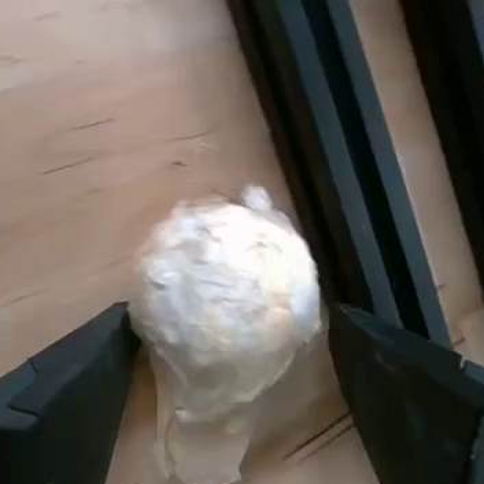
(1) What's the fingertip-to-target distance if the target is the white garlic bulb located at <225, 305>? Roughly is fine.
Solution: 23mm
